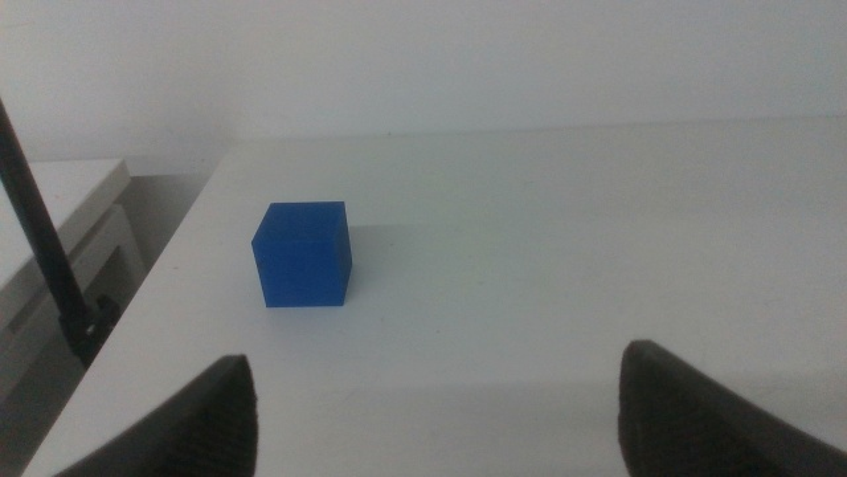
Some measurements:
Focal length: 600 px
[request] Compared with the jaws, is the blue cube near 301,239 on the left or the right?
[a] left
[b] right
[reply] [a] left
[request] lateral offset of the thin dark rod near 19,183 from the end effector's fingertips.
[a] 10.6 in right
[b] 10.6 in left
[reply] [b] 10.6 in left
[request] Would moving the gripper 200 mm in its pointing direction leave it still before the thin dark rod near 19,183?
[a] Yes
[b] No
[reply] [a] Yes
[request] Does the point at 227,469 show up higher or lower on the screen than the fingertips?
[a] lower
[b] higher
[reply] [a] lower
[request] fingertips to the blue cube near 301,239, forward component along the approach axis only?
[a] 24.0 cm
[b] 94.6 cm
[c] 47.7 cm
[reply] [a] 24.0 cm
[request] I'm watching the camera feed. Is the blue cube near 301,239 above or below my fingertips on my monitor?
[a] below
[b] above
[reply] [b] above
